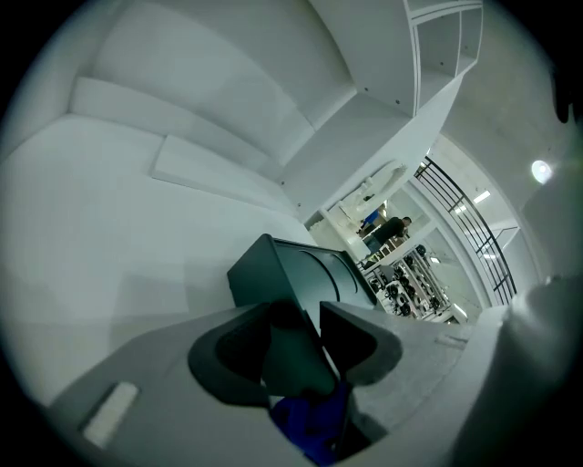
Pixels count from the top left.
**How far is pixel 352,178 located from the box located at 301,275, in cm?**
37 centimeters

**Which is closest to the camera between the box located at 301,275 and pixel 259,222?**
the box located at 301,275

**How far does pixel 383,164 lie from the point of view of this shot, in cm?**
90 centimeters

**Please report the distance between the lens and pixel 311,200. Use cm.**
45 centimeters

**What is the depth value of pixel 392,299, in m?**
2.81 meters

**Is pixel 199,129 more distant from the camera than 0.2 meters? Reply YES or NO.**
YES

